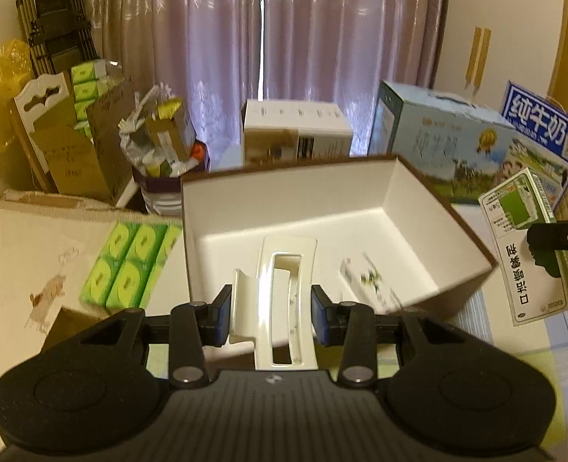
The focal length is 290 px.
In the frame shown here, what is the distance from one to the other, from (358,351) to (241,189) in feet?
1.14

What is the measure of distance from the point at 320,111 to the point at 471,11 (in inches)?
35.29

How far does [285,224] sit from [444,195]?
13.43 inches

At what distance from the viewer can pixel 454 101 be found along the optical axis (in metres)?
0.45

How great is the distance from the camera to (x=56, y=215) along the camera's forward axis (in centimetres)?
83.6

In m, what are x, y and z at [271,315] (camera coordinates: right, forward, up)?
(-0.006, 0.137, -0.041)

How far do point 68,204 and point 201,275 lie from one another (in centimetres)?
86.9

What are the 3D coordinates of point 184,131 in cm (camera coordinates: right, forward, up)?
(-35.5, 95.3, 35.3)

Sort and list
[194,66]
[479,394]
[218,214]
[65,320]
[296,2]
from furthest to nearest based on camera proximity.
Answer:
1. [194,66]
2. [296,2]
3. [65,320]
4. [218,214]
5. [479,394]

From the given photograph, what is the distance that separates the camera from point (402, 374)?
5.8 centimetres

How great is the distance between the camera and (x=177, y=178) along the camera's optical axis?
94.4 cm

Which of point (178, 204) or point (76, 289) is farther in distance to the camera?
point (178, 204)

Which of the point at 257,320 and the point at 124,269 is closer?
the point at 257,320

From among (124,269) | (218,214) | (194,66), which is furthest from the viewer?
(194,66)

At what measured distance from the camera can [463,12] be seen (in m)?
0.73

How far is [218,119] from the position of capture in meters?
1.47

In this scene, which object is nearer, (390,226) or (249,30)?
(390,226)

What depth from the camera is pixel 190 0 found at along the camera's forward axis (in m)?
1.01

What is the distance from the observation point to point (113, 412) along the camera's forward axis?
0.139ft

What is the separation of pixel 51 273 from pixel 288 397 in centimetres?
93.5

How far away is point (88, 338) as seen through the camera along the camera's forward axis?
69mm

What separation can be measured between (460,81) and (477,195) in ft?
2.18

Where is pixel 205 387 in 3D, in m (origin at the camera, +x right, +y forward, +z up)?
(-0.017, 0.056, -0.035)
